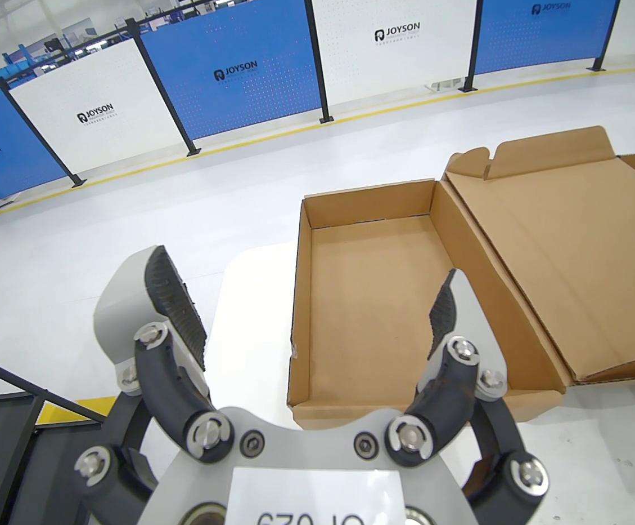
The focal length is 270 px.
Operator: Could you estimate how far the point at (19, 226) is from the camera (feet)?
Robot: 7.2ft
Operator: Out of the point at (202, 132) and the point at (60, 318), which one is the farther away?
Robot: the point at (202, 132)
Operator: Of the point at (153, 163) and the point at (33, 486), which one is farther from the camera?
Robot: the point at (153, 163)
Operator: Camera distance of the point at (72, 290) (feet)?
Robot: 4.9ft
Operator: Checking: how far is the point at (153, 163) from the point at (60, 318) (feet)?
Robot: 5.9ft
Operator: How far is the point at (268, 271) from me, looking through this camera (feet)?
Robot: 1.4ft
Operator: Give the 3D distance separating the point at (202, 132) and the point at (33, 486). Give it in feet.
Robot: 8.7ft
